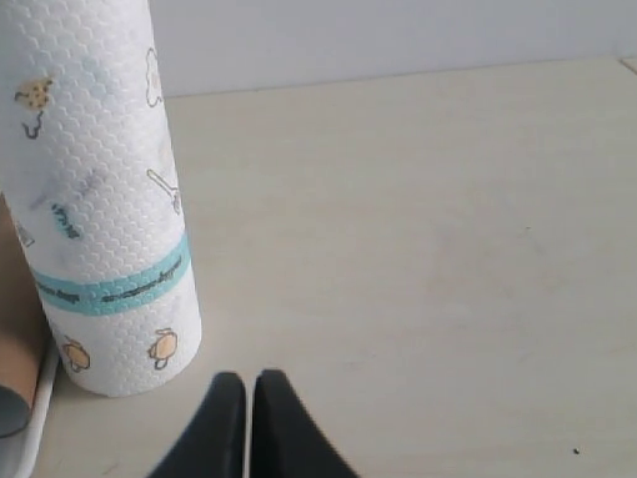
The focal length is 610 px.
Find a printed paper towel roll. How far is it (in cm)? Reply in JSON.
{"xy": [58, 51], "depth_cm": 23.1}
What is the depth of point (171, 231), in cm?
30.2
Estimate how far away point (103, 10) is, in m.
0.232
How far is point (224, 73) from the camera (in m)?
0.648
